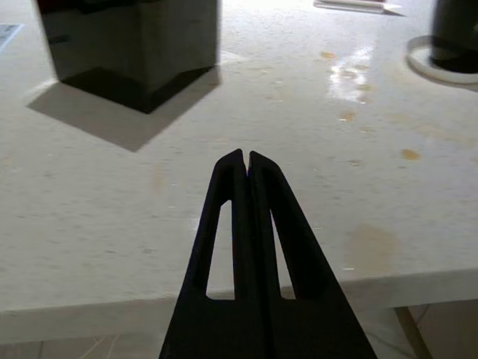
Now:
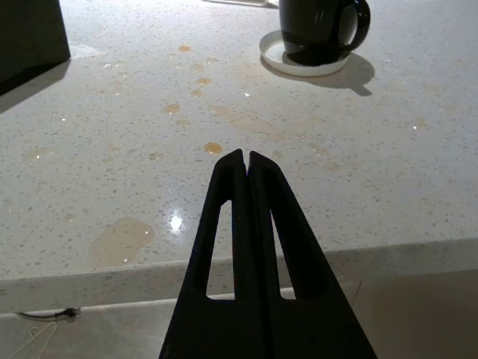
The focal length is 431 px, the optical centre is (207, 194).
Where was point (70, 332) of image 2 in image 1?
[133, 338]
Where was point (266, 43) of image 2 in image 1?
[409, 50]
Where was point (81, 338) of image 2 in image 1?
[145, 344]
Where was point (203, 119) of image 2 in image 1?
[383, 126]
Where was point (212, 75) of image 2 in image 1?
[369, 82]
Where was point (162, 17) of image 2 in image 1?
[287, 23]
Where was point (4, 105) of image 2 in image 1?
[176, 111]
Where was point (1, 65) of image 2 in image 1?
[173, 71]
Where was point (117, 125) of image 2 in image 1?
[300, 131]
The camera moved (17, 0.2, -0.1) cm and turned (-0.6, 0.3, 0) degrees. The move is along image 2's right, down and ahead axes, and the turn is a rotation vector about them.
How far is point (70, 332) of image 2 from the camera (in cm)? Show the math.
In image 1: (133, 338)
Lens distortion: small
Without the rotation = (133, 338) rotated by (0.6, -0.3, 0) degrees = (131, 333)
Shift in x = 131 − 70 = 61 px
Pixels from centre = 131 − 207 = -76 px
Depth = (focal length × move right − pixels from centre × move ahead) / shift = (431 × 17 − (-76) × (-0.1)) / 61 = (7327 − 7.6) / 61 = 7319.4 / 61 = 120.0 cm
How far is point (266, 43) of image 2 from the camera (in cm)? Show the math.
In image 1: (409, 50)
Lens distortion: small
Without the rotation = (409, 50) rotated by (0.6, -0.3, 0) degrees = (407, 45)
Shift in x = 407 − 266 = 141 px
Pixels from centre = 407 − 207 = 200 px
Depth = (focal length × move right − pixels from centre × move ahead) / shift = (431 × 17 − 200 × (-0.1)) / 141 = (7327 − (-20)) / 141 = 7347 / 141 = 52.1 cm
